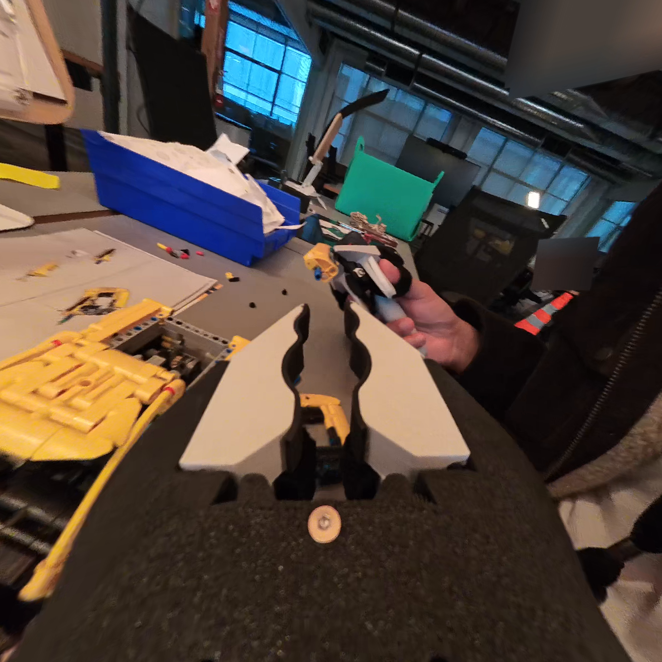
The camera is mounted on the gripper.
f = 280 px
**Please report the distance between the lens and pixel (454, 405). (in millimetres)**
Maybe 78 mm.

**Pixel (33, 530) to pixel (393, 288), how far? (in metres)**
About 0.271 m.

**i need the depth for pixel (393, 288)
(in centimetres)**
Roughly 27.5 cm.

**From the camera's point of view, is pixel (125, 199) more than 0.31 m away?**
yes

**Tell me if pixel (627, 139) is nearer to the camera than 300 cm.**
no

